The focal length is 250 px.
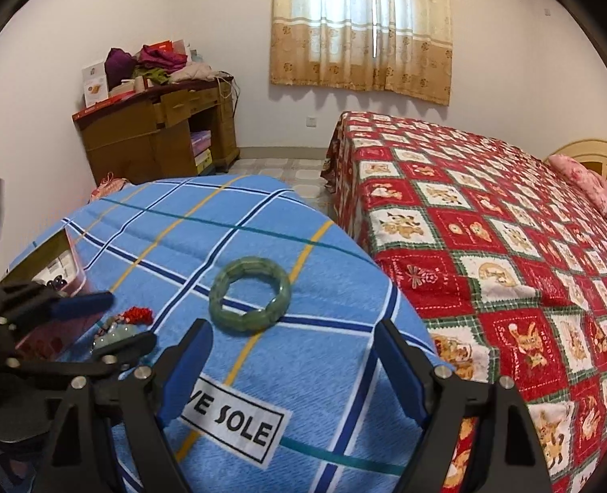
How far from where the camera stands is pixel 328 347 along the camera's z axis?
0.136 m

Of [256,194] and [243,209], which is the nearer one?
[243,209]

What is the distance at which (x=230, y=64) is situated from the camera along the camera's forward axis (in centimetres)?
158.7

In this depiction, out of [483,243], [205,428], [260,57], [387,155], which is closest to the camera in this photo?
[205,428]

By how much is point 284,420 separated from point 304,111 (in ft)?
7.073

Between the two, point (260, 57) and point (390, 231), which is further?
point (260, 57)

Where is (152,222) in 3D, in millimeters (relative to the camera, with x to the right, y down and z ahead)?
(-185, -31, 262)

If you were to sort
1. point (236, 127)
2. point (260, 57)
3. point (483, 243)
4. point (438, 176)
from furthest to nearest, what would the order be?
point (236, 127)
point (260, 57)
point (438, 176)
point (483, 243)

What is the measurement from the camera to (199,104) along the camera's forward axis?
128.0 cm

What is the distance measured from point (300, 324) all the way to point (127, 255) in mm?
205

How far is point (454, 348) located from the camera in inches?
5.68

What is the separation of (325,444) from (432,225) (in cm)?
27.3

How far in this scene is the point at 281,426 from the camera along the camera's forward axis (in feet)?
0.337

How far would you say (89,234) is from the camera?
25.2 centimetres

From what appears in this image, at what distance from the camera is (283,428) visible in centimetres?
10.1

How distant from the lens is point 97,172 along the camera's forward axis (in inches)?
39.92

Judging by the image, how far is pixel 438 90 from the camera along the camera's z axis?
151.0 centimetres

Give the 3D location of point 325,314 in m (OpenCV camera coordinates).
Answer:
(0.015, 0.045, 0.159)

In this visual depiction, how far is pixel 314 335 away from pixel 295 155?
2168 millimetres

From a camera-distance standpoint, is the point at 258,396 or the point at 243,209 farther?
the point at 243,209

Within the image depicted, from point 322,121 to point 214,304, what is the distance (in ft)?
6.845

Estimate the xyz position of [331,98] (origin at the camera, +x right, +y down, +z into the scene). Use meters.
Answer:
(0.246, -1.233, 1.774)

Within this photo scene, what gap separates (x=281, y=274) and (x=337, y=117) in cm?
206.0
